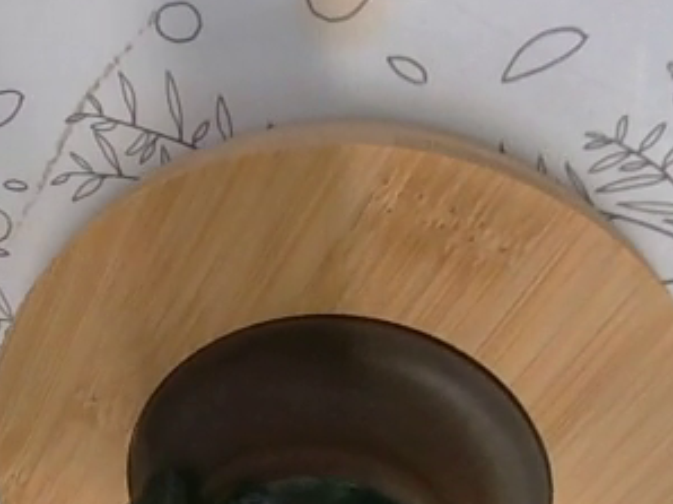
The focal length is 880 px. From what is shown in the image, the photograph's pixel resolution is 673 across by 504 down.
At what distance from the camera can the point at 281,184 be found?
12.5 centimetres

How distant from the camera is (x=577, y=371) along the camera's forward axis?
133mm

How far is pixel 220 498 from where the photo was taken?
4.91 inches

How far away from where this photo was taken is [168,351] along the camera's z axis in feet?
0.44

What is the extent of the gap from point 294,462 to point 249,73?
5.7 cm

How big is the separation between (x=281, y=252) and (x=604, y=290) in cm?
4.5

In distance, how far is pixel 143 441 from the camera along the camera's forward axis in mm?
138

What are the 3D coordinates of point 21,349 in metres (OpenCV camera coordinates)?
(-0.051, 0.015, 0.137)

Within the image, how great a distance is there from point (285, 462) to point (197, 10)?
6.5 centimetres

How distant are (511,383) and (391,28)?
0.176 feet

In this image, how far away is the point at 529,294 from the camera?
12.9 centimetres

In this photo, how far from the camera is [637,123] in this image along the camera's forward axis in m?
0.13

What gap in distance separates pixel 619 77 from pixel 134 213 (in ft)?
0.23

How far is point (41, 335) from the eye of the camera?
136 millimetres

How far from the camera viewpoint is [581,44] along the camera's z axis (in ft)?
0.42

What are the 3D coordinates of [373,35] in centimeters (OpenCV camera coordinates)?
(0.5, -3.0, 12.8)

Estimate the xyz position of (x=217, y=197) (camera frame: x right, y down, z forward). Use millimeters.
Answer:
(-17, -8, 126)
